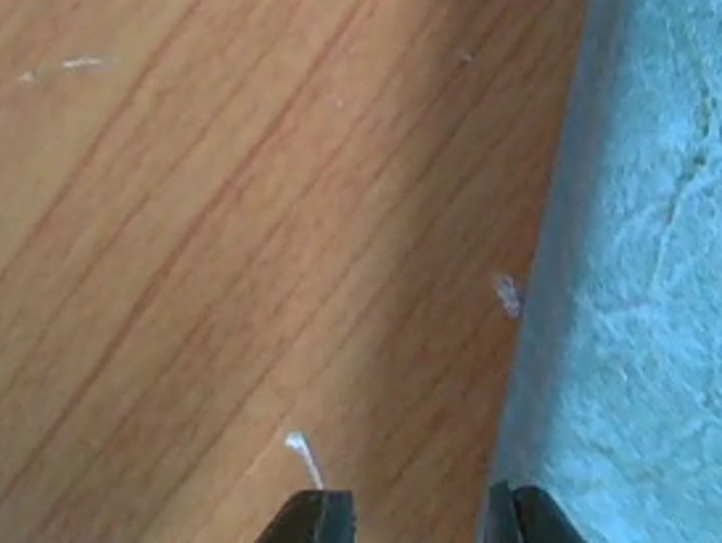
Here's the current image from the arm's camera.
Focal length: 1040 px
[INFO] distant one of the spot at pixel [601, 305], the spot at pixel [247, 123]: spot at pixel [247, 123]
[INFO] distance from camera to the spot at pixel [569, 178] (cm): 12.4
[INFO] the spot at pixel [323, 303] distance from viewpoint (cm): 14.4
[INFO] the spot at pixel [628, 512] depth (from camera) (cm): 11.4
